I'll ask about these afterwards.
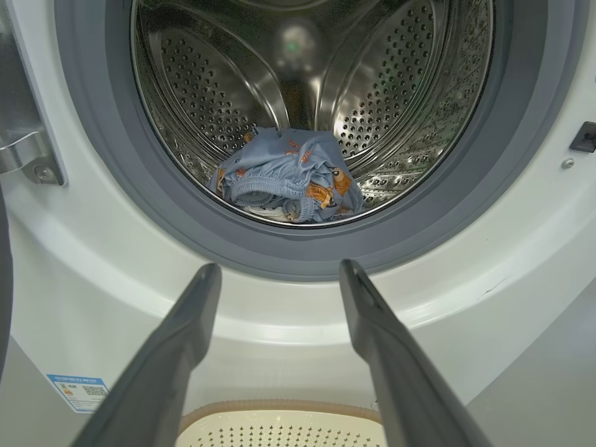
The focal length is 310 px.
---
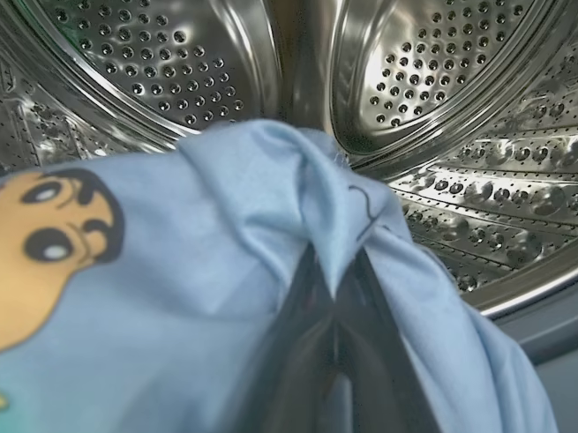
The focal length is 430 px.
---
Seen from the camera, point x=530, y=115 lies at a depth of 0.334 m.
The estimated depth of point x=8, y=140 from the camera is 0.307 m.
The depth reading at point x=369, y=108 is 0.403 m.
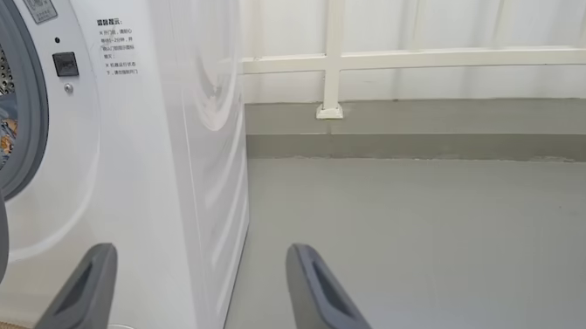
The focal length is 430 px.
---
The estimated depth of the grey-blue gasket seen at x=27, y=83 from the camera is 0.346 m.
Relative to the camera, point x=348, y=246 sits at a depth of 0.793 m.
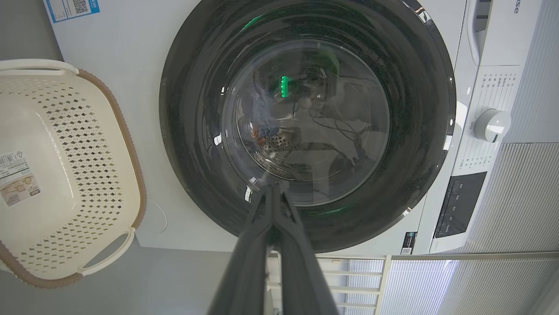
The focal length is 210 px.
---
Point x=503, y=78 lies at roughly 0.287 m from the camera.
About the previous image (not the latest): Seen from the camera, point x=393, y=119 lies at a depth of 1.112 m.
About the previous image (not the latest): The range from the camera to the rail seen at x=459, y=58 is 1.091 m.
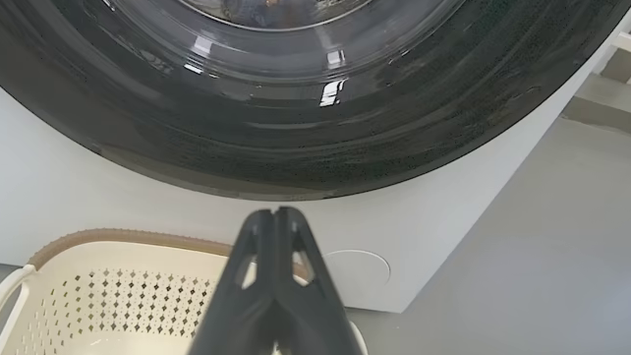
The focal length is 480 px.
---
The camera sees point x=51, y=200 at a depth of 0.413 m.
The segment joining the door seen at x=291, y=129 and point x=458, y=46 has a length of 0.131 m.
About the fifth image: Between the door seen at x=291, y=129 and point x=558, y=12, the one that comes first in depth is point x=558, y=12.
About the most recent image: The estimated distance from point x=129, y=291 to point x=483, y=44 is 0.373 m.
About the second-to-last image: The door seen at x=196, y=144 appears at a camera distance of 0.344 m.
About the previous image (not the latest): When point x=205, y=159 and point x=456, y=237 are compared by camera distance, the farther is point x=456, y=237.
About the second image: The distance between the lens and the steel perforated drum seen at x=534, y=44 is 0.342 m.
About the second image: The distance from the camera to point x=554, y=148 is 0.306 m.
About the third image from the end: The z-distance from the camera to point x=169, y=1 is 0.348 m.
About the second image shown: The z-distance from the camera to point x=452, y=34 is 0.350 m.
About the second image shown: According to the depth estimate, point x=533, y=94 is 0.336 m from the camera.
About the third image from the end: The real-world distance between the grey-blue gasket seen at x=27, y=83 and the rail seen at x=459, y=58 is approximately 0.976 m.
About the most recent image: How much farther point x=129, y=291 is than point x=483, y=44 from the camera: 0.128 m.
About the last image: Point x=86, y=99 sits 0.313 m from the camera.
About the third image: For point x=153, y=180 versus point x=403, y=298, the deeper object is point x=403, y=298.
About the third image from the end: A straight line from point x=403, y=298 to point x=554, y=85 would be 0.778 m long.
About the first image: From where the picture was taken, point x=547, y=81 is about 0.180 m away.
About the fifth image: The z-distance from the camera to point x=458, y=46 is 0.330 m.
